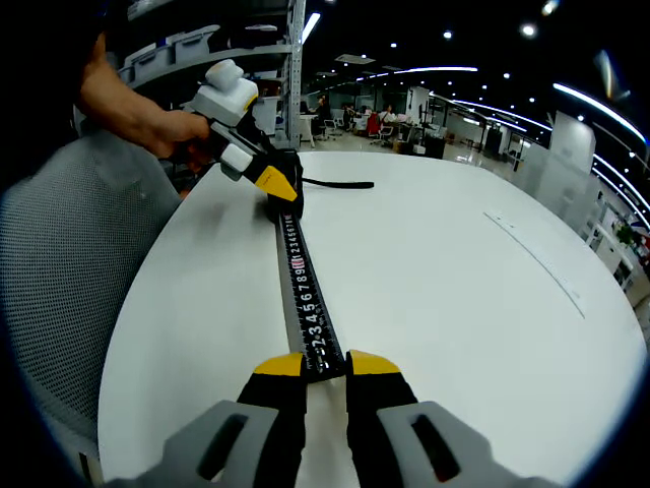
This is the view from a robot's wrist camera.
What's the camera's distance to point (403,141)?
Around 411.6 cm
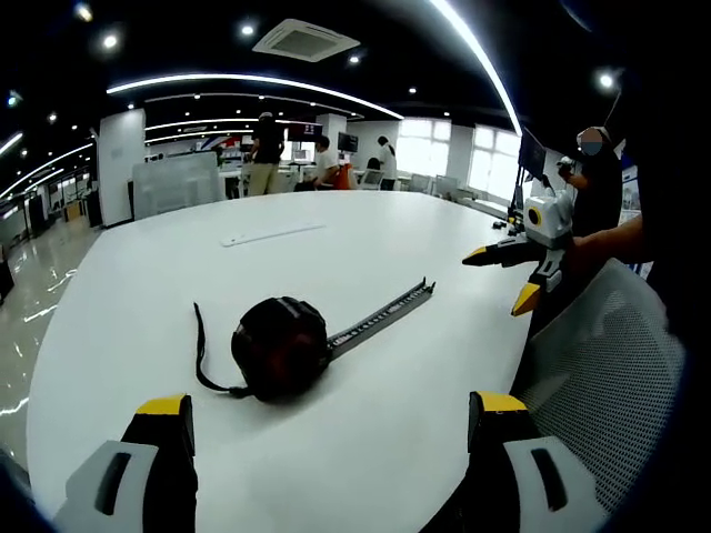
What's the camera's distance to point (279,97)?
Around 404.2 cm
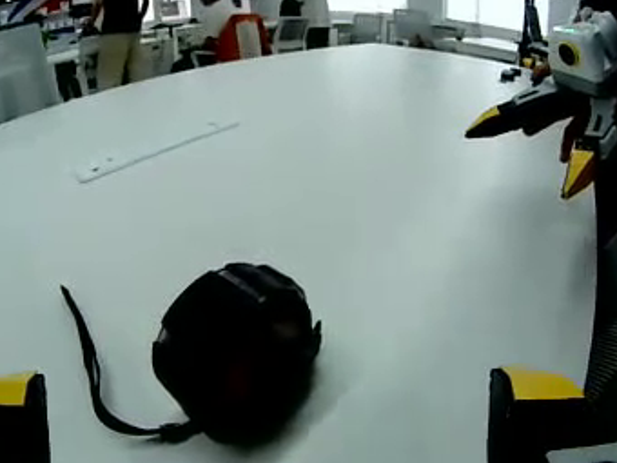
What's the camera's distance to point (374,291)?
Around 29.9 cm
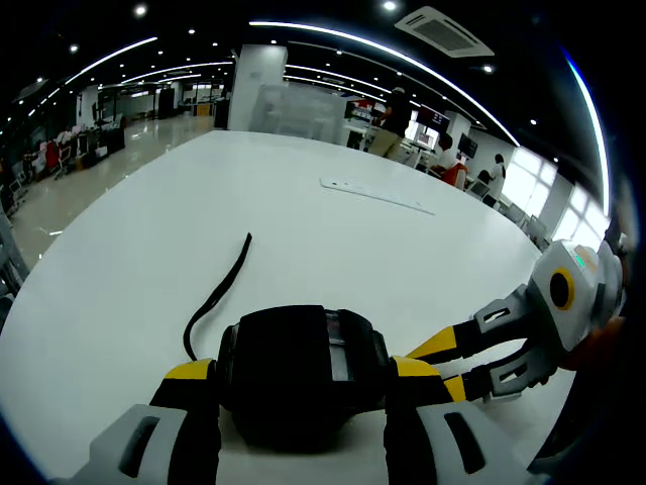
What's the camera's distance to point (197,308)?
Around 16.0 cm
